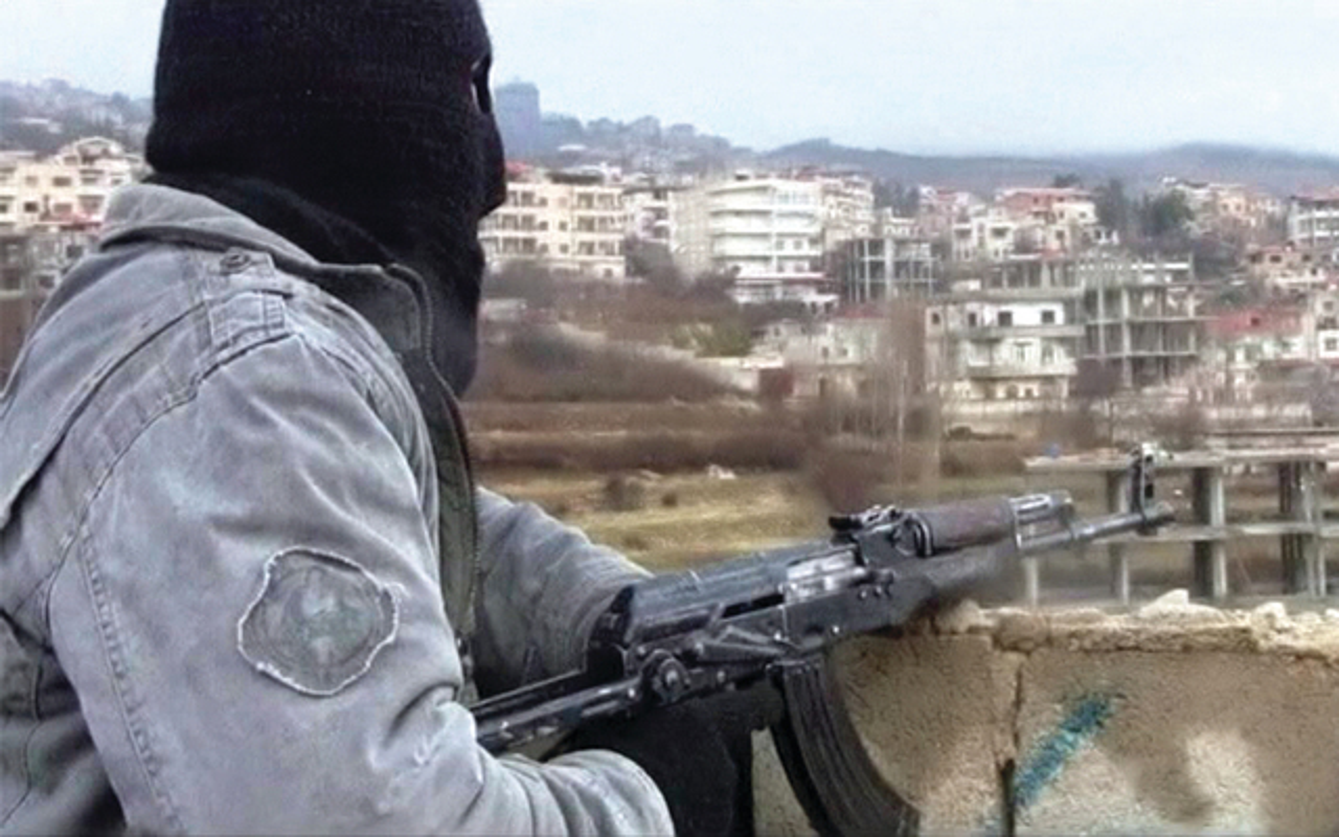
the round shoulder patch grip opening (metres)	0.1
the round shoulder patch z distance from camera (metres)	1.5
